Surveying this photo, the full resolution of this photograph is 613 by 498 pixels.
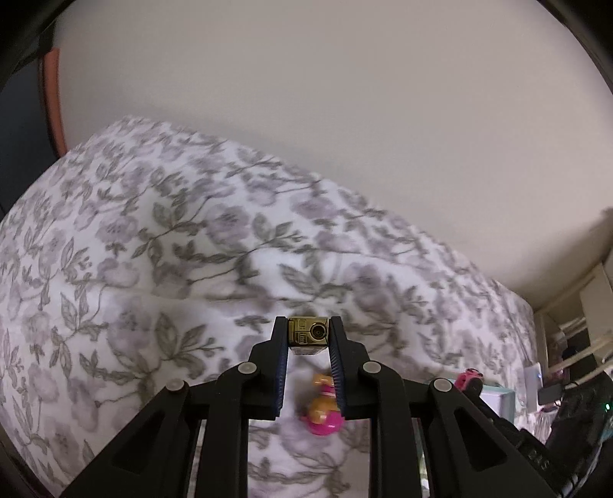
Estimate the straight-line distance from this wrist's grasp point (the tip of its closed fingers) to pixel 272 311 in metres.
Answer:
0.13

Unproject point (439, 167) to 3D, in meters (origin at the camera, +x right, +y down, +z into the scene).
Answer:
(0.234, -0.167, 0.338)

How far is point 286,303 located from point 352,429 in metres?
0.16

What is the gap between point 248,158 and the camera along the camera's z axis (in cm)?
40.0

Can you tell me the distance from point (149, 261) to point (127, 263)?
3.1 centimetres

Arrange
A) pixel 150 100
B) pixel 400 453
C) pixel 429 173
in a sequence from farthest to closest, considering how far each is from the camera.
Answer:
pixel 150 100 > pixel 429 173 > pixel 400 453

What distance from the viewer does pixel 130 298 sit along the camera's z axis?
20.6cm

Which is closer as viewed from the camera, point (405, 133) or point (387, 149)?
point (405, 133)

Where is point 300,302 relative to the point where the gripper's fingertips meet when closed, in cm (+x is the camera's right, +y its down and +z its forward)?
(-0.5, 1.0, 13.8)

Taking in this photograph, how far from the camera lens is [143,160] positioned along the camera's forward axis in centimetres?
33.2

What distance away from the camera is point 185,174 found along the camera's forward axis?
1.107ft

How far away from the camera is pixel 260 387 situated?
7.2 centimetres

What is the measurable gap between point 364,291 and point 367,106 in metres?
0.30

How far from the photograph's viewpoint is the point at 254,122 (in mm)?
393

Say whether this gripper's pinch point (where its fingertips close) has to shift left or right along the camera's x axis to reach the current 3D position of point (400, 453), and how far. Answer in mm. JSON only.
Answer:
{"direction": "right", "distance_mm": 24}

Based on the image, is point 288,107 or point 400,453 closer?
point 400,453

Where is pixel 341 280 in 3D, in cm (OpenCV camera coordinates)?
(4.7, 2.3, 30.3)

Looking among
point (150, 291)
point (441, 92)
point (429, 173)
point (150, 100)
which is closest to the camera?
point (150, 291)

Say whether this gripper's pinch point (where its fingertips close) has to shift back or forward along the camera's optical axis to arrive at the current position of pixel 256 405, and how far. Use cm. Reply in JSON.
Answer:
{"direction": "back", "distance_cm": 6.6}

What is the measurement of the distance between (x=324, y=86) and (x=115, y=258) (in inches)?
16.10

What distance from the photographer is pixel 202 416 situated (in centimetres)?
6.3

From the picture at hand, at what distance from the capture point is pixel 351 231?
361mm

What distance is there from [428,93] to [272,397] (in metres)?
0.42

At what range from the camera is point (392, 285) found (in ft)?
1.05

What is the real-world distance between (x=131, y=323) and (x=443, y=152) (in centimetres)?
50.7

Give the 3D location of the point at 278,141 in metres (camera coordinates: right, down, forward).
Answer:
(-0.052, -0.232, 0.405)
